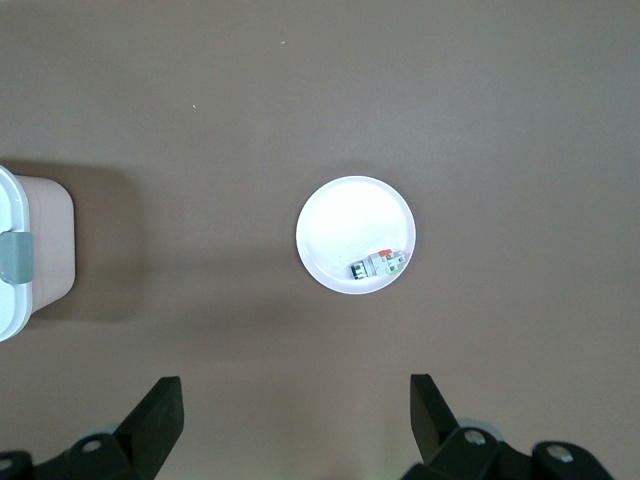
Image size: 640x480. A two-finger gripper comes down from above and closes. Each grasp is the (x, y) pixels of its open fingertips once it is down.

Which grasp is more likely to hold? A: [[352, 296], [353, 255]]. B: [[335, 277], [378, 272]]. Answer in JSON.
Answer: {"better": "A", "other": "too_narrow"}

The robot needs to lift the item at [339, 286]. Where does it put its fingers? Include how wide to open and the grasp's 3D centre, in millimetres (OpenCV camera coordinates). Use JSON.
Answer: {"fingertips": [[298, 265], [318, 254]], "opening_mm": 36, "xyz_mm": [-22, 29, 620]}

